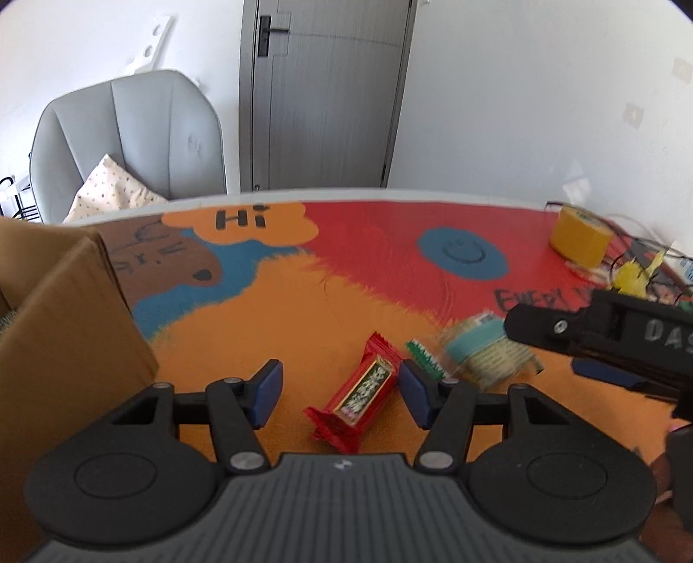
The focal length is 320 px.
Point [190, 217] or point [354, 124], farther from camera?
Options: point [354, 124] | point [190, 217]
point [354, 124]
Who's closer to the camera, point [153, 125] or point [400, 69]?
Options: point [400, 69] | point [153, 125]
point [153, 125]
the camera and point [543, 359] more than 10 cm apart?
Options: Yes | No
Yes
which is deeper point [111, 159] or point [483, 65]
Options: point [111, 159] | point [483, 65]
point [483, 65]
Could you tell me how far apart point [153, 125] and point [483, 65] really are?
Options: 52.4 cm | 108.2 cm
108.2 cm
